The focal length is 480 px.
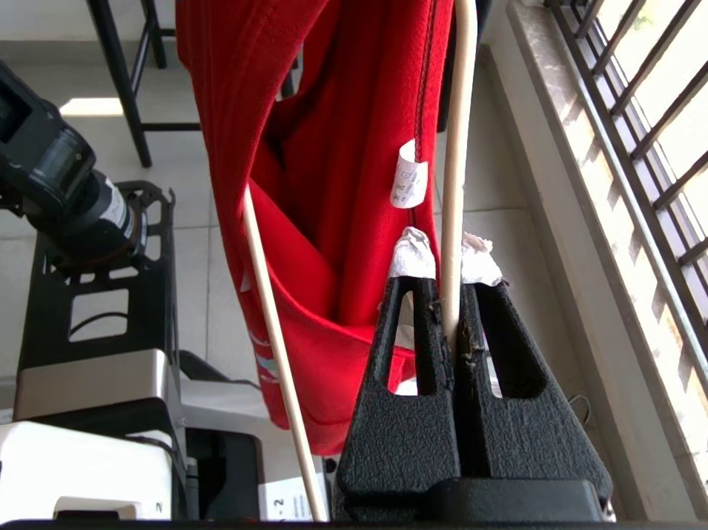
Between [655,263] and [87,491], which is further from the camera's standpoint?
[655,263]

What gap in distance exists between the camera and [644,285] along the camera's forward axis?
905 mm

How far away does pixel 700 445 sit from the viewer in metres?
0.75

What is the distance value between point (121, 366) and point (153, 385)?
0.04 m

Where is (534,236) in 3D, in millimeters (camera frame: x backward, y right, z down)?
(-1283, 502, -80)

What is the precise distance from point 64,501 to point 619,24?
1.27m

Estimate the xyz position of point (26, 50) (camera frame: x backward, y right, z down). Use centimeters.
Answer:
(-145.7, -93.2, -61.5)

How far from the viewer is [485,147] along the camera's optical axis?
56.24 inches

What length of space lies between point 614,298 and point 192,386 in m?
0.82

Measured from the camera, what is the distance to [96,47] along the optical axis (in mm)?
1471

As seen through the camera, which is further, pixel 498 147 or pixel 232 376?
pixel 498 147

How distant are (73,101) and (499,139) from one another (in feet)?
4.09

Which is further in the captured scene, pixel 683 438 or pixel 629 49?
pixel 629 49

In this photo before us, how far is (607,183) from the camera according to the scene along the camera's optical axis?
102.5 centimetres

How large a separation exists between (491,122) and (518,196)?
28.8 cm

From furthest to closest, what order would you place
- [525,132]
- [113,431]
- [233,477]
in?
[525,132] → [233,477] → [113,431]

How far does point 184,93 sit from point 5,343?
32.35 inches

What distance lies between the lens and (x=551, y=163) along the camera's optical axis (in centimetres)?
117.2

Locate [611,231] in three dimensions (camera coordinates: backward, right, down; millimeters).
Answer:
(-963, 547, -72)

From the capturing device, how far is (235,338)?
44.19 inches

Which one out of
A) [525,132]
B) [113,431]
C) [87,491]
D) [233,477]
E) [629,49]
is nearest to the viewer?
[87,491]

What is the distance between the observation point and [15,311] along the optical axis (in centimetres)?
113.3

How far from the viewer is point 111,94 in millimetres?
1453
